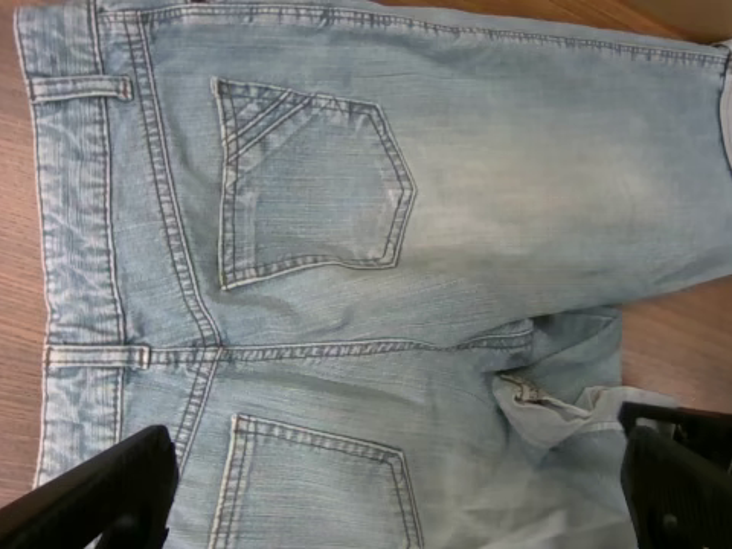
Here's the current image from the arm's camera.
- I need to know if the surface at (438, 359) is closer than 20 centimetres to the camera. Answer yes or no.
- no
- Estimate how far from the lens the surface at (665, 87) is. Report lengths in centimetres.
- 38.9 centimetres
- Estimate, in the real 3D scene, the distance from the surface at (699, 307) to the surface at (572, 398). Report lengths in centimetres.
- 14.0 centimetres
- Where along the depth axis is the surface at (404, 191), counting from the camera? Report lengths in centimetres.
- 34.0 centimetres
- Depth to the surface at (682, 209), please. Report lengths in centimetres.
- 38.6 centimetres
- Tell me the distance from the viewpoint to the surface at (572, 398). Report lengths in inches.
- 14.0 inches
